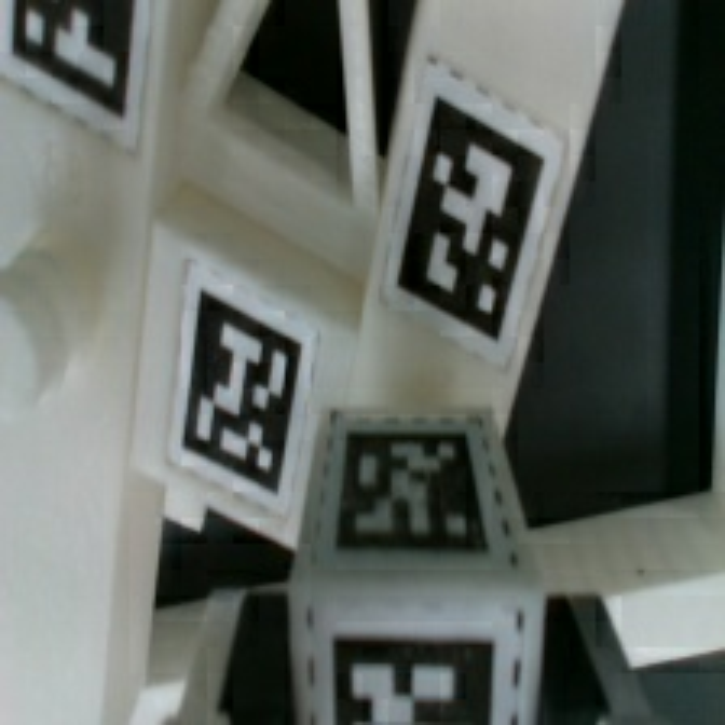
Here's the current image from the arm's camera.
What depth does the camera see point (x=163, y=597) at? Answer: 22.5 centimeters
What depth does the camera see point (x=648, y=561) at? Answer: 18.8 centimeters
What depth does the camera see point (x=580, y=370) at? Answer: 19.8 centimeters
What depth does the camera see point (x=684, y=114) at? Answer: 17.7 centimeters
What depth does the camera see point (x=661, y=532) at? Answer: 19.5 centimeters
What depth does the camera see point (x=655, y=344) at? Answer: 19.4 centimeters
